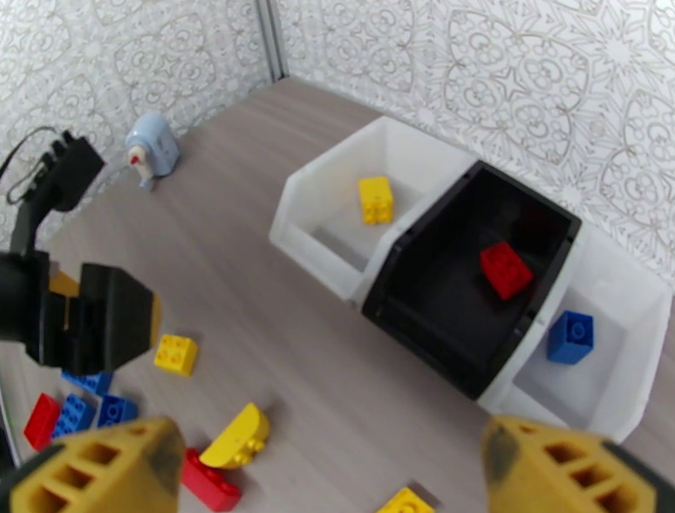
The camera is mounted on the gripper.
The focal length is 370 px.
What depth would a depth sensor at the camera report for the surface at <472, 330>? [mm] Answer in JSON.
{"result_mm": 303}

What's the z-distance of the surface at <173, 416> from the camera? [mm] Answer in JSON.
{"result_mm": 280}

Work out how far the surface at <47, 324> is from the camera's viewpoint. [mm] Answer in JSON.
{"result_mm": 144}

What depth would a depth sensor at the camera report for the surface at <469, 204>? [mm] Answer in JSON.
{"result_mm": 337}

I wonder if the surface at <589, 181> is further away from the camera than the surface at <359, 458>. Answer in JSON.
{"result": true}

